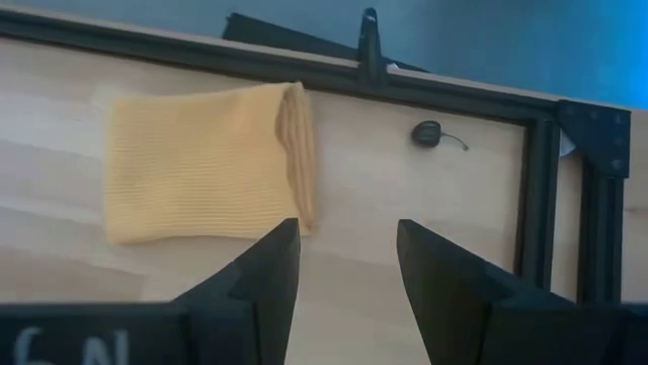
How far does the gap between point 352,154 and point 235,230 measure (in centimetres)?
12.6

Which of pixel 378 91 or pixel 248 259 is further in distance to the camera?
pixel 378 91

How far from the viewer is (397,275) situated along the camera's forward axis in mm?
286

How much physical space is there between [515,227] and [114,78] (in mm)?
411

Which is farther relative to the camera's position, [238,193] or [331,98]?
[331,98]

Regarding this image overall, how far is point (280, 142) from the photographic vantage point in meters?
0.262

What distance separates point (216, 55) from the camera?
0.310m

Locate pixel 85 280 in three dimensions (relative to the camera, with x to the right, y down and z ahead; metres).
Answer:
(-0.214, 0.087, 0.286)

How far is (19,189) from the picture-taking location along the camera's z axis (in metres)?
0.302

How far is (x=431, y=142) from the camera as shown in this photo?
28.8cm

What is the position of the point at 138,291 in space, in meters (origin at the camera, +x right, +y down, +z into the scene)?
(-0.166, 0.096, 0.284)

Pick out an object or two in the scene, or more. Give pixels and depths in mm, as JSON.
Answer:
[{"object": "orange-yellow cloth", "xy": [204, 163], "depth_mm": 269}]

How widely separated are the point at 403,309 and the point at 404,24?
946 mm

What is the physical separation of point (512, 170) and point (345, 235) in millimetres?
168

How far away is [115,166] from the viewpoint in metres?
0.274

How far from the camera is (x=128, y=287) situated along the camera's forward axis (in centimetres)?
28.5

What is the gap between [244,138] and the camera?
0.873ft

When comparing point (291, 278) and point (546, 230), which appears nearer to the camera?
point (291, 278)
